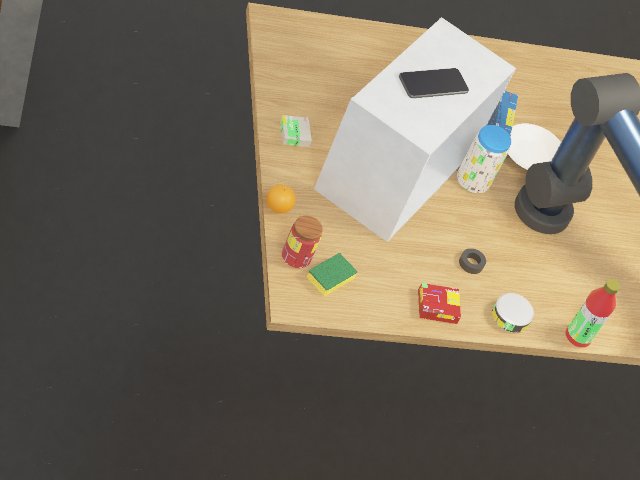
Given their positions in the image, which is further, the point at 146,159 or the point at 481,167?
the point at 146,159

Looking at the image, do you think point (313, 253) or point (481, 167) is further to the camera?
point (481, 167)

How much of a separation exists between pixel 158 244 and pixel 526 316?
1435 mm

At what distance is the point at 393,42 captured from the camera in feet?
12.77

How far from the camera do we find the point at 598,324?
3.38m

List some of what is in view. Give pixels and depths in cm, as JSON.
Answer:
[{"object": "bottle", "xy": [593, 314], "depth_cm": 336.3}, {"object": "can", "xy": [512, 312], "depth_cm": 341.0}]

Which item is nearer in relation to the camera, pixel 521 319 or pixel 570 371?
pixel 521 319

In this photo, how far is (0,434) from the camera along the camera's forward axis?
13.187 ft

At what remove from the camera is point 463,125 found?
3.67 meters

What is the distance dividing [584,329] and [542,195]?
333 millimetres

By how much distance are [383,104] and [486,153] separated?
0.34 meters

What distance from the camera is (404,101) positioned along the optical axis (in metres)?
3.35

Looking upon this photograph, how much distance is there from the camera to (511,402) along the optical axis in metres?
4.51

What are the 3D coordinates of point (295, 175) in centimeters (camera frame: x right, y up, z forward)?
(-5.4, 14.2, 353.5)

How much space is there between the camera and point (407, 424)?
14.342 feet

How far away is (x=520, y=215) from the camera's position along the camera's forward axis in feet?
11.90

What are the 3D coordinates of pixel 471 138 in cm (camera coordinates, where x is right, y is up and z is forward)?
(34.7, 23.2, 368.1)

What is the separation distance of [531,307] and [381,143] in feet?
1.59
